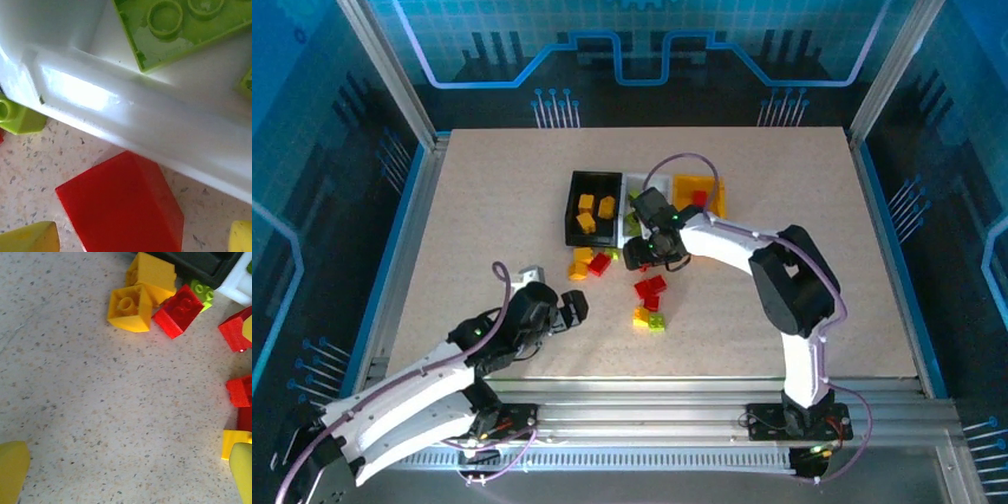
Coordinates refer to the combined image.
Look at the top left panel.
- the small green brick at x=2, y=109 alignment move from the tool axis: 6cm to the left / 3cm up
- measured fingertip distance to the red brick at x=121, y=215: 1cm
